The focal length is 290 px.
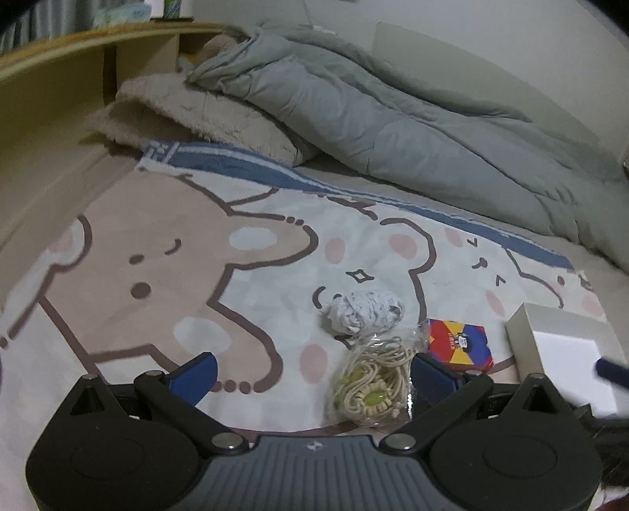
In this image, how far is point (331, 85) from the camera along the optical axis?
0.531 metres

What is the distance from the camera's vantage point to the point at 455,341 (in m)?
0.312

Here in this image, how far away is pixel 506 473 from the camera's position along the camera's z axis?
42 mm

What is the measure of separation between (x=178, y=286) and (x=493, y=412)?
1.057 feet

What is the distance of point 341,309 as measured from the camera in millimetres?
305

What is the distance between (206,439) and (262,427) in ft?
0.620

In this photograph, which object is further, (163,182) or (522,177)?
(522,177)

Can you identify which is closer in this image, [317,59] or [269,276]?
[269,276]

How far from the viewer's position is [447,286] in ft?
1.276

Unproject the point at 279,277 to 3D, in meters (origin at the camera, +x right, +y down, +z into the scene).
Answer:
(-0.042, -0.012, 0.359)

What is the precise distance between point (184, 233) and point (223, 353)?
7.71 inches

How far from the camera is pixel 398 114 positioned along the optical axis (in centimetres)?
60.3

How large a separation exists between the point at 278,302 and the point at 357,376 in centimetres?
13.3

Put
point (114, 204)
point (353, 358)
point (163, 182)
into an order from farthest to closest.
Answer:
1. point (163, 182)
2. point (114, 204)
3. point (353, 358)

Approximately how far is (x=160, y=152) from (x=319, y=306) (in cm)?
43.0

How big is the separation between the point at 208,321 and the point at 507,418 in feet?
0.936

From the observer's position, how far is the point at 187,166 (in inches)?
17.97

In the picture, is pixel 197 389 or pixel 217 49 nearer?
pixel 197 389

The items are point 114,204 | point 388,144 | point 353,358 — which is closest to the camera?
point 353,358

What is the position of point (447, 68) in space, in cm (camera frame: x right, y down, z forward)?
(49.1, -80.8, 77.6)

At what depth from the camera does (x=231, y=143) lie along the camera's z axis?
0.472 metres

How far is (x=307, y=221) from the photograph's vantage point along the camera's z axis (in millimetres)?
429

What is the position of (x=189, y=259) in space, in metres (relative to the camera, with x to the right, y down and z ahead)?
(-0.157, -0.036, 0.348)
